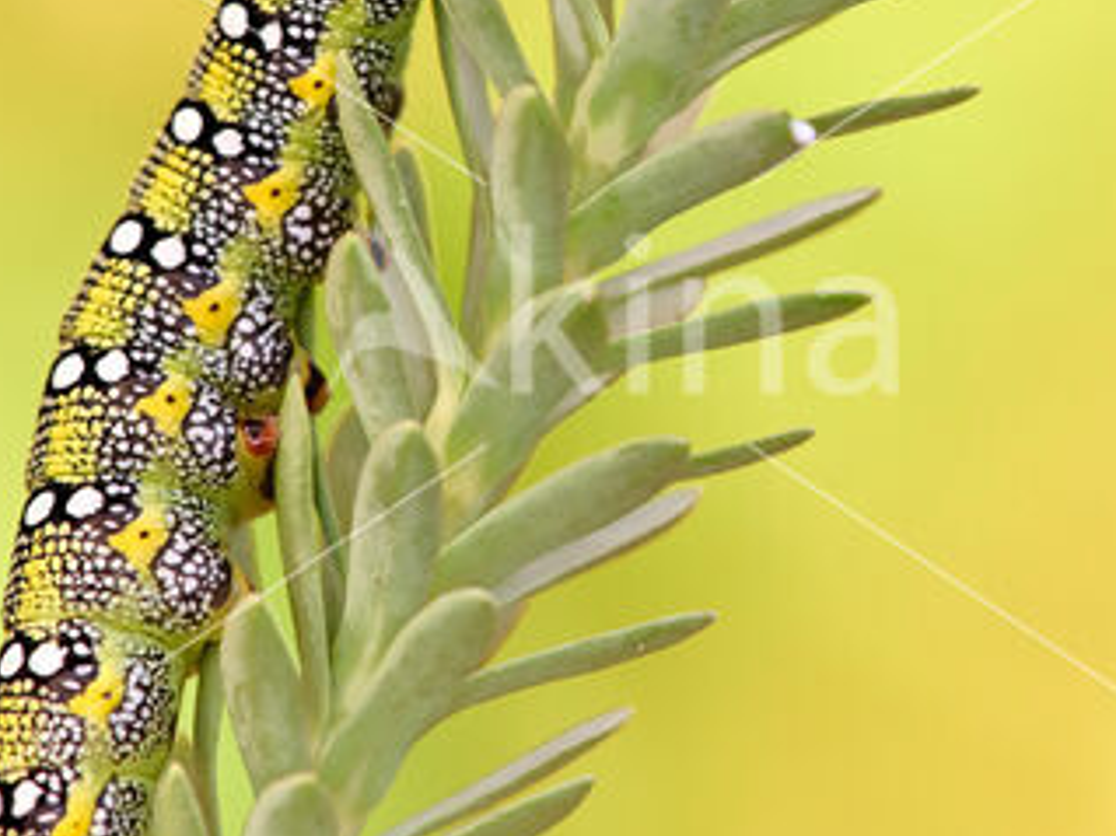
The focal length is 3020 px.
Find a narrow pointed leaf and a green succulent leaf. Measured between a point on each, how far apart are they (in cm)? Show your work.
Narrow pointed leaf: at (302, 550), depth ≈ 17.5 cm
Green succulent leaf: at (739, 246), depth ≈ 16.8 cm
Offset across the image ≈ 3.0 cm
Depth offset = 17.5 - 16.8 = 0.7 cm
Distance = sqrt(offset across the image^2 + depth offset^2) = sqrt(3.0^2 + 0.7^2) = 3.1 cm
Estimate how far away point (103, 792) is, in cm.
20.7
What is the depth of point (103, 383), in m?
0.216
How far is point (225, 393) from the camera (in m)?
0.215
